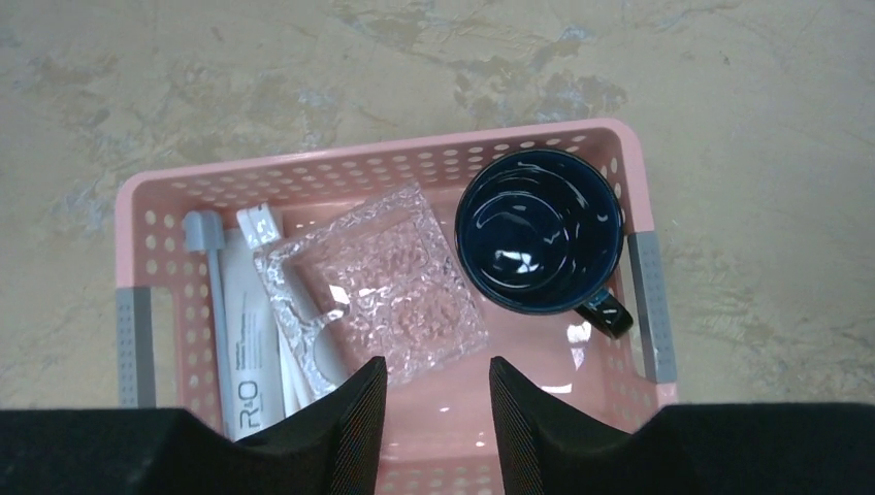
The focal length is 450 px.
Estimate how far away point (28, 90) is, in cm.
35.3
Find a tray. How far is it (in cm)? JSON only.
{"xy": [439, 437], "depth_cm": 31.3}
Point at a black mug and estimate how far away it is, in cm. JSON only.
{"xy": [539, 217], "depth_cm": 27.7}
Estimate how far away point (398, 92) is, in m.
0.338
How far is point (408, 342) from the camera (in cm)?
24.1
